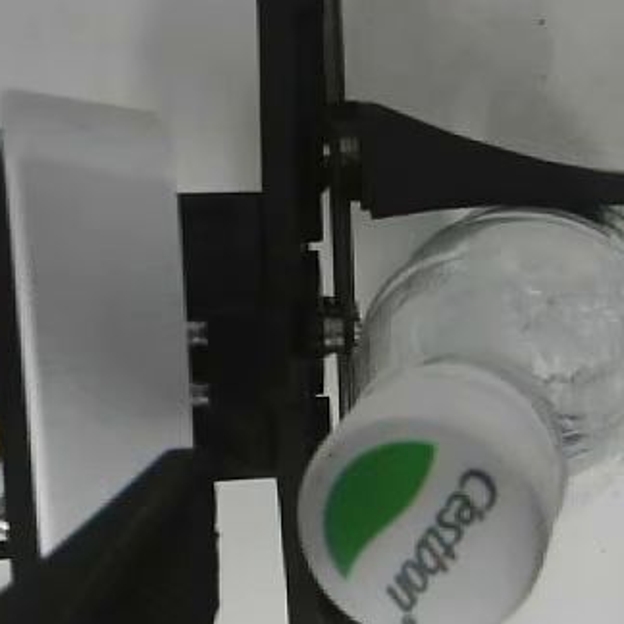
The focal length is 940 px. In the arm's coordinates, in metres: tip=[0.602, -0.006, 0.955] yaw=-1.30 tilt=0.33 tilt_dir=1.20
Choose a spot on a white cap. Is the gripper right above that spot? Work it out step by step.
White cap: at (432, 492)
Going straight down, the gripper lands at: (435, 516)
Gap right in the picture: about 0.000 m
Gap up in the picture: about 0.004 m
Picture right, in the arm's axes = (cos(yaw), sin(yaw)) = (cos(-1.30), sin(-1.30)) = (0.267, -0.964)
Picture up, in the arm's axes = (-sin(yaw), cos(yaw)) = (0.964, 0.267)
Move = gap right * picture right + gap up * picture up = 0.000 * (0.267, -0.964) + 0.004 * (0.964, 0.267) = (0.004, 0.001) m
Target = tip + move = (0.602, -0.006) + (0.004, 0.001) = (0.606, -0.005) m
Distance to move = sqrt(0.004^2 + 0.001^2) = 0.004 m
Lined up (within 0.02 m)? 0.004 < 0.02, so yes
